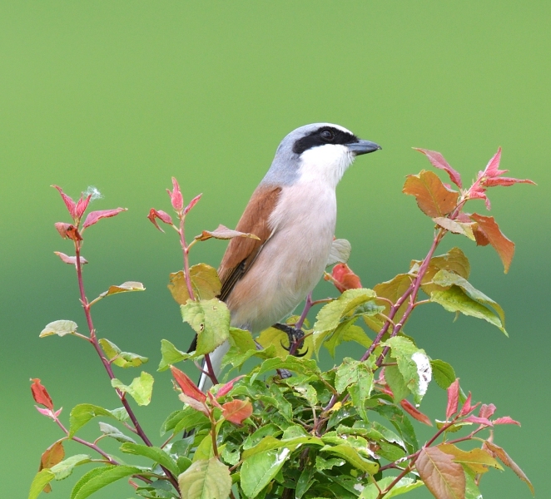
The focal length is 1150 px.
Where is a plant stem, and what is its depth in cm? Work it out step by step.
Location: (107, 363)
Edge pixels: (75, 241), (177, 488)
Size in pixels = sqrt((177 - 75)^2 + (488 - 241)^2) = 267 px
Physical size: about 11.7 cm
Distance from the camera = focal length * physical size / size in pixels = 1150 * 11.7 / 267 = 50.4 cm
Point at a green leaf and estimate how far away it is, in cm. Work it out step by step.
Location: (465, 305)
Edge pixels: (433, 291), (508, 334)
Size in pixels = sqrt((508 - 433)^2 + (334 - 291)^2) = 86 px
Physical size: about 3.8 cm
Distance from the camera = focal length * physical size / size in pixels = 1150 * 3.8 / 86 = 50.8 cm
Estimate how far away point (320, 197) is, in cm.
74.6
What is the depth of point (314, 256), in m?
0.726
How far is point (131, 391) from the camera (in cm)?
49.6
